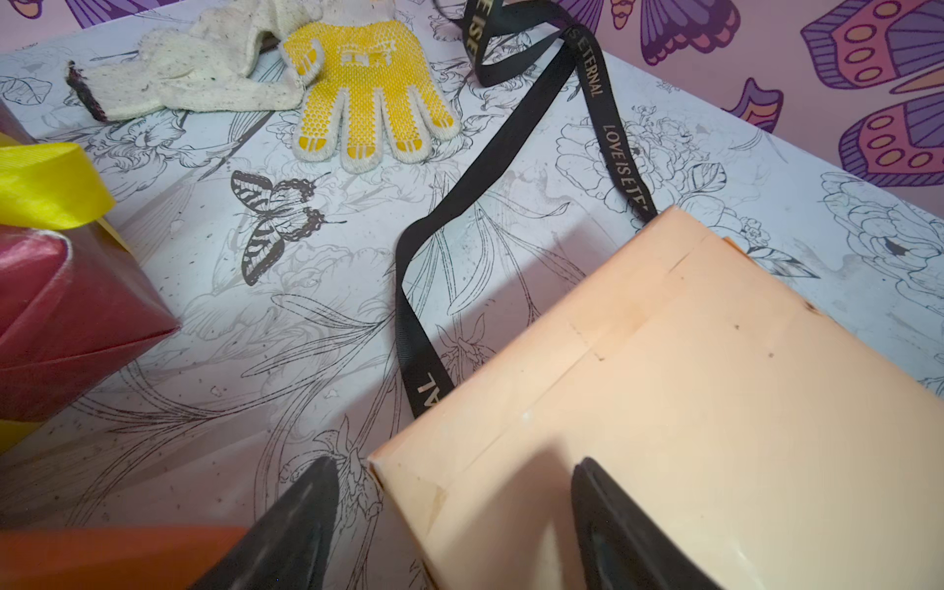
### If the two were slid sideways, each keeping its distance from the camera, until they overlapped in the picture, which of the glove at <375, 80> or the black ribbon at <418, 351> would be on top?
The black ribbon.

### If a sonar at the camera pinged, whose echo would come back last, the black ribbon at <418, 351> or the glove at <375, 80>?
The glove.

